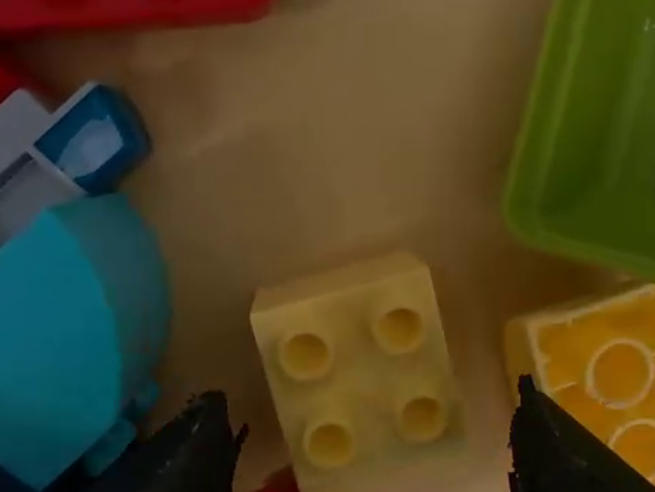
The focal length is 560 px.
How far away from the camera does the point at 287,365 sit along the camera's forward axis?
9.7 cm

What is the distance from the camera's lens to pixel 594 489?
0.205 feet

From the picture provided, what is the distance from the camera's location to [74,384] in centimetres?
8.2

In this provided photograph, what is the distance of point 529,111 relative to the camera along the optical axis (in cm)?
9.8

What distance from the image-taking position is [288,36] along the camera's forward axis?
107 mm

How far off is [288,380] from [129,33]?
0.071 metres

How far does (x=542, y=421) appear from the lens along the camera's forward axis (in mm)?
80

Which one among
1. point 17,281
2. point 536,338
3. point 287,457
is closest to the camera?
point 17,281

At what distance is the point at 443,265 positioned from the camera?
0.115 metres

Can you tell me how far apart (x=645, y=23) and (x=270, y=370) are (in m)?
0.100

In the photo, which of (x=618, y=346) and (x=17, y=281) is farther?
(x=618, y=346)

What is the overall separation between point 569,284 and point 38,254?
3.93 inches

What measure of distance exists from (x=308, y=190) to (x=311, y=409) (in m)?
0.042

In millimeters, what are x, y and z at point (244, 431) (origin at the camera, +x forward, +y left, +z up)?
(118, 17, -38)

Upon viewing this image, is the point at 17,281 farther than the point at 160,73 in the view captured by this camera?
No

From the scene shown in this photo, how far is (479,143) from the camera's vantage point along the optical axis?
0.112 meters

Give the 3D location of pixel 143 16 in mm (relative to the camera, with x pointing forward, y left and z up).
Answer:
(88, 29, 36)

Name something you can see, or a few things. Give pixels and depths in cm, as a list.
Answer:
- pale brick (365, 389): 10.0 cm
